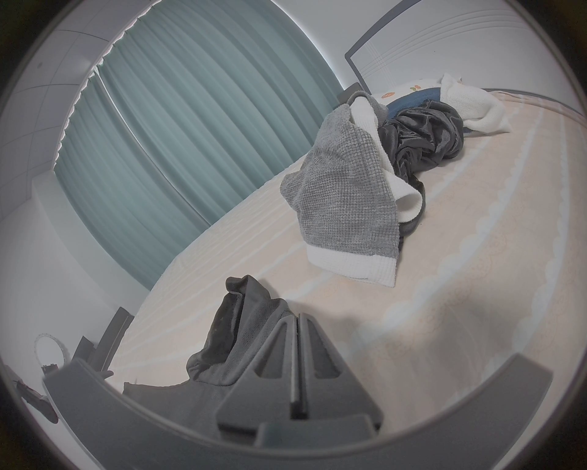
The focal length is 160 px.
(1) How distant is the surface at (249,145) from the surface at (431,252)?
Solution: ~138.8 centimeters
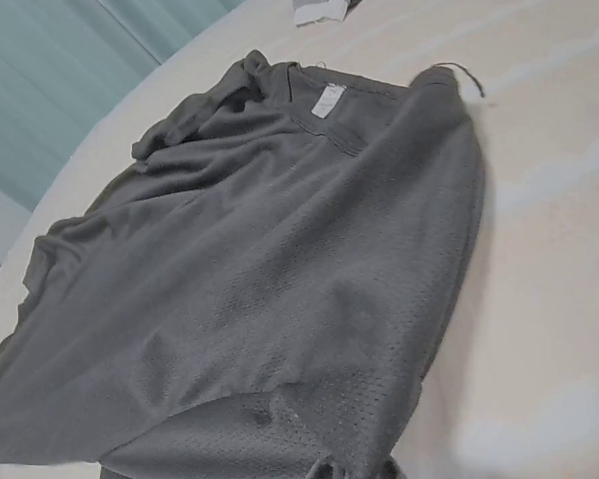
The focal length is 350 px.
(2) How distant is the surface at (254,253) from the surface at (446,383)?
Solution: ~9.3 centimeters
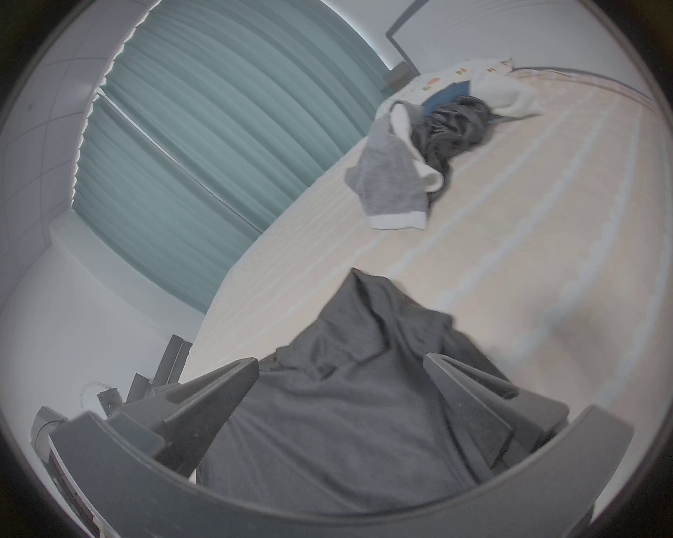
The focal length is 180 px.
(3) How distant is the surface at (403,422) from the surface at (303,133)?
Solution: ~157.2 centimeters
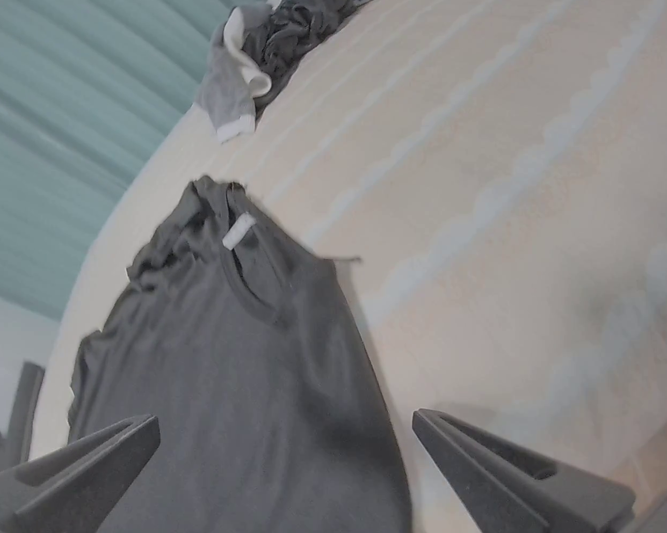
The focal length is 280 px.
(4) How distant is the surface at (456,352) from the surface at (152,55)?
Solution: ~176.0 centimeters
